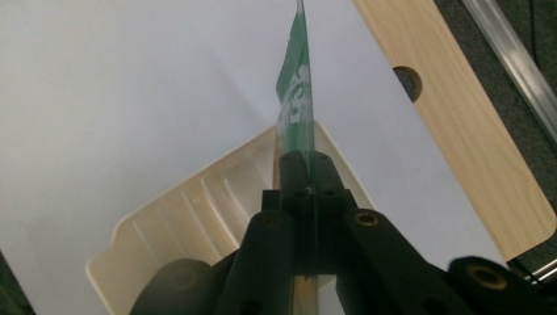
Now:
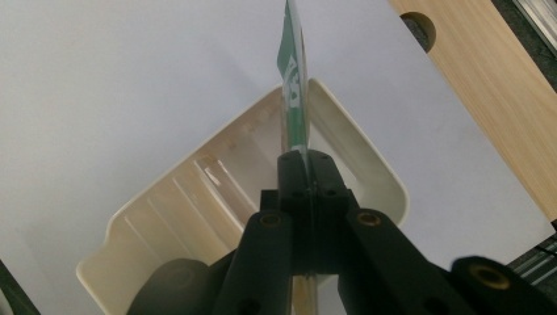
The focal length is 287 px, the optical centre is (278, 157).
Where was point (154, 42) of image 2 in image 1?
[175, 67]
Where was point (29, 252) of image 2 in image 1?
[31, 246]
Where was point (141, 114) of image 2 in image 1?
[155, 129]
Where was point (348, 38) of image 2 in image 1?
[347, 83]
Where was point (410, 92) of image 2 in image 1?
[396, 136]
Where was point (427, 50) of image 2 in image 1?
[413, 100]
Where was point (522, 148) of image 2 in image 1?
[487, 194]
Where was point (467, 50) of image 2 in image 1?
[447, 104]
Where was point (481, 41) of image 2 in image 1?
[459, 98]
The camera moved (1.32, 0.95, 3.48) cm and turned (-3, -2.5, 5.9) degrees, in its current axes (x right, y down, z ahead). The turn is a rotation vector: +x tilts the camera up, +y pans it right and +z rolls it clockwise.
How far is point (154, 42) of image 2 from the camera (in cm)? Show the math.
Same point in image 1: (175, 67)
Lens distortion: small
With the camera's turn undone = (175, 67) rotated by (3, 2.5, -5.9) degrees = (178, 62)
Parallax in x = 178 - 154 = 24 px
Pixels from centre = 178 - 278 = -100 px
Depth = (focal length · move right - pixels from centre · move ahead) / parallax = (287 · 1.32 - (-100) · 3.48) / 24 = (378.84 - (-348)) / 24 = 726.84 / 24 = 30.3 cm
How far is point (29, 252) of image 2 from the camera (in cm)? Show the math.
Same point in image 1: (31, 246)
Lens distortion: small
With the camera's turn undone = (31, 246) rotated by (3, 2.5, -5.9) degrees = (65, 250)
Parallax in x = 65 - 29 = 36 px
Pixels from centre = 65 - 278 = -213 px
Depth = (focal length · move right - pixels from centre · move ahead) / parallax = (287 · 1.32 - (-213) · 3.48) / 36 = (378.84 - (-741.24)) / 36 = 1120.08 / 36 = 31.1 cm
